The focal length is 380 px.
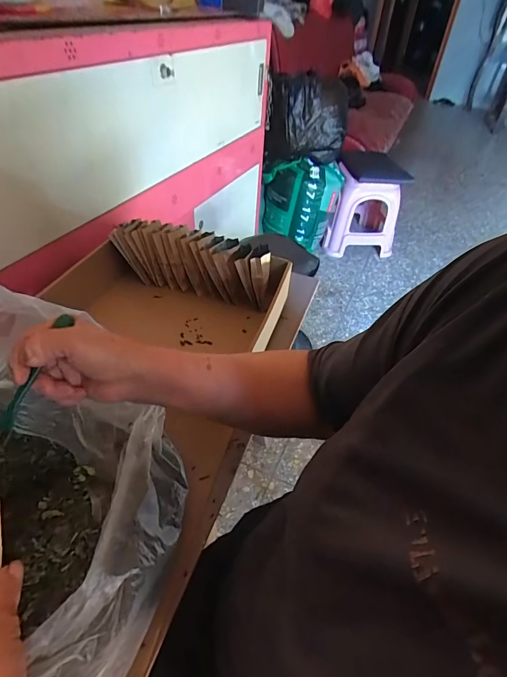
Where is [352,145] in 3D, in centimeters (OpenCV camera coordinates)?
(50.6, -98.3, 191.4)

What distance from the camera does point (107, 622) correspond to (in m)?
0.268

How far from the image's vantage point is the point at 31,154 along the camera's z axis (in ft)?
2.366

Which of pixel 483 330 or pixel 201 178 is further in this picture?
pixel 201 178

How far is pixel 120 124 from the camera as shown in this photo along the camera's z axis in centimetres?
87.1

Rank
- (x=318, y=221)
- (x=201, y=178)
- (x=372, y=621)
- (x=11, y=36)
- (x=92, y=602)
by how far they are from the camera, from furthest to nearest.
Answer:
(x=318, y=221) → (x=201, y=178) → (x=11, y=36) → (x=92, y=602) → (x=372, y=621)

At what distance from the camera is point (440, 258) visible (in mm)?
2019

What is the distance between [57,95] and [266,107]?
875 mm

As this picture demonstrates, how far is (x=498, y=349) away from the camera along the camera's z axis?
18.4cm

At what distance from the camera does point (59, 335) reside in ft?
1.030

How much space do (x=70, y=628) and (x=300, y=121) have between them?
164.2 cm

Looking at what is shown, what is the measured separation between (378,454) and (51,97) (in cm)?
78.4

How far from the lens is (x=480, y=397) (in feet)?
0.601

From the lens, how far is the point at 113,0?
96.4 cm

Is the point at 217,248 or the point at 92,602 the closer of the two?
the point at 92,602

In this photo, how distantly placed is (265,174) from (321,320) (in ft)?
2.200

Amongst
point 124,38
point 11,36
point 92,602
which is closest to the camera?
point 92,602

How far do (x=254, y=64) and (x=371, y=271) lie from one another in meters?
1.015

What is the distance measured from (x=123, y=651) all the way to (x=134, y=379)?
0.666ft

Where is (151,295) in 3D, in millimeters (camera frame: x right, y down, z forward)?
(-184, -78, 678)

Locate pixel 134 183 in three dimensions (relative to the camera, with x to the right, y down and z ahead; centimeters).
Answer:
(-34.3, -44.4, 107.7)

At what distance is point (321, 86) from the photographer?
142.8 centimetres

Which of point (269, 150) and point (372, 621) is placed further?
point (269, 150)
